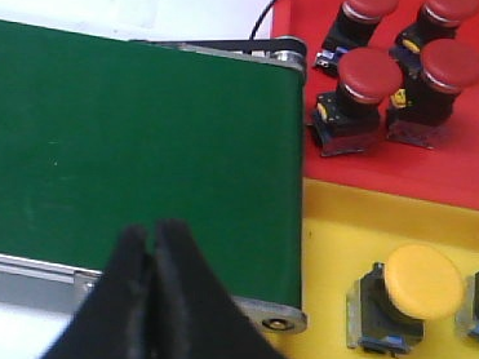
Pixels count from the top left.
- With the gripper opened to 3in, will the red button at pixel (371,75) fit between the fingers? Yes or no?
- Yes.
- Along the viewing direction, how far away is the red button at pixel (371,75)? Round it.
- 15in.
